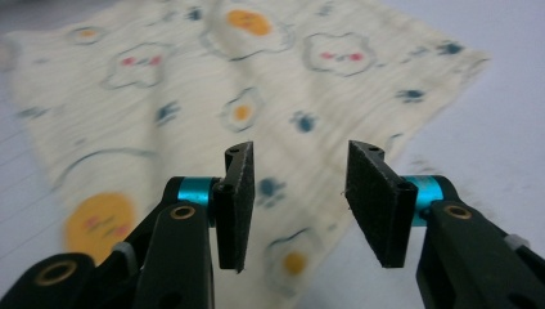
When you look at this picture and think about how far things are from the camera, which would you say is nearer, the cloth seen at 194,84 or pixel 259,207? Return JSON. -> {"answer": "pixel 259,207"}
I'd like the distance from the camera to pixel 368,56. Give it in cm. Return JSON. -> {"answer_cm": 21.2}
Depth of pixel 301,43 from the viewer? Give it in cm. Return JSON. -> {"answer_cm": 22.3}
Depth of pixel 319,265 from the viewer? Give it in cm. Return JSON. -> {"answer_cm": 12.8}
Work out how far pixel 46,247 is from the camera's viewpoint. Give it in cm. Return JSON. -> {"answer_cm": 13.7}
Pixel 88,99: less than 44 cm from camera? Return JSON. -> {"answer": true}
